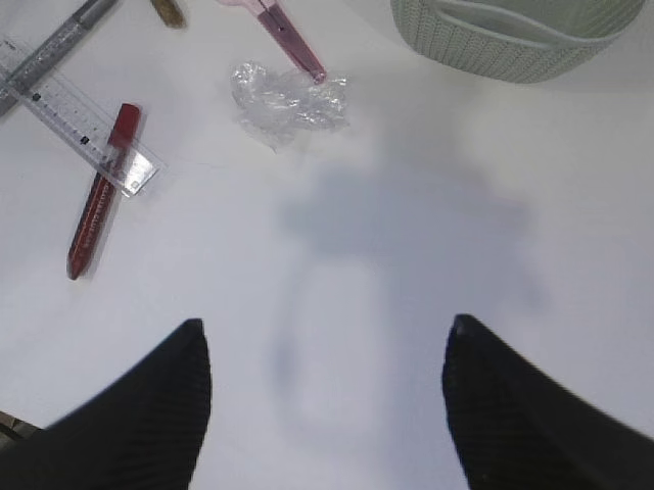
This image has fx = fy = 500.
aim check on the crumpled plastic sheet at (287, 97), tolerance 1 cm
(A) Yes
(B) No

B

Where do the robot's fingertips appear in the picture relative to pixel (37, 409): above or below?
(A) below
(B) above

B

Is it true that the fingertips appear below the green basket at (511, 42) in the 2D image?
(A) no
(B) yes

B

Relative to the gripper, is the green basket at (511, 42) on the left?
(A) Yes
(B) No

B

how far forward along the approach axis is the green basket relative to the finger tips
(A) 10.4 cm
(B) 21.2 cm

B

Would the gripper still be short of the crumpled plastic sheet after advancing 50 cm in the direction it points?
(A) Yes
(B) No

B

